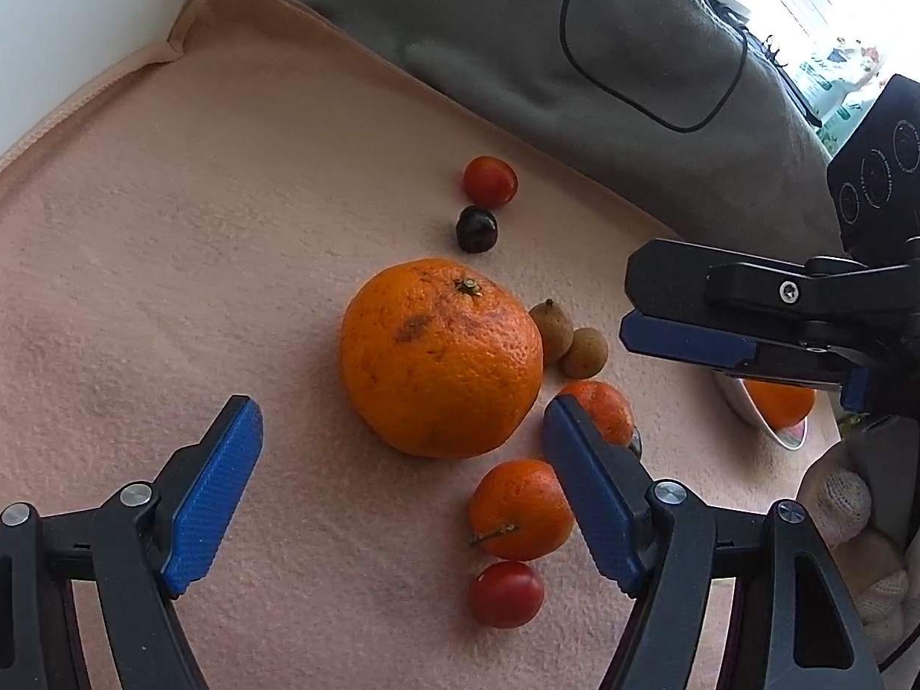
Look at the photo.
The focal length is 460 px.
[request] If only the left half of the picture were kept, would the part of the pink cloth at [175, 250] be cropped out?
[reply] No
[request] Suppose a drawer is sized exactly for the large orange at [439, 351]. Could the red cherry tomato at [506, 596] go in it?
[reply] Yes
[request] If you covered the half of the photo that does show the part of the pink cloth at [175, 250], which half would stay visible, left or right?
[reply] Right
[request] Which would be more likely to stick out past the edges of a small coaster if placed on it, the red cherry tomato at [506, 596] or the large orange at [439, 351]?
[reply] The large orange
